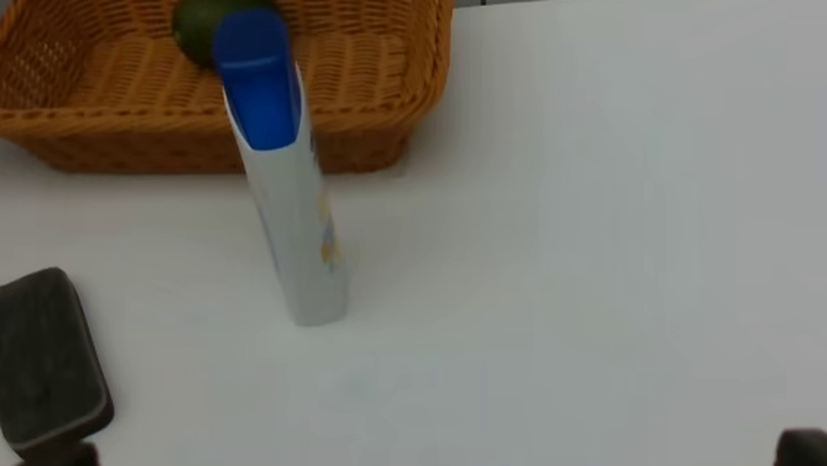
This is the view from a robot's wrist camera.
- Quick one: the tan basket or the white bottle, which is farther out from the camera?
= tan basket
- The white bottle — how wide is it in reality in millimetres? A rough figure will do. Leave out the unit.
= 31
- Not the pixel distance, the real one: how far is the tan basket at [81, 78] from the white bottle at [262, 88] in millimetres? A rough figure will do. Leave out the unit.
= 326
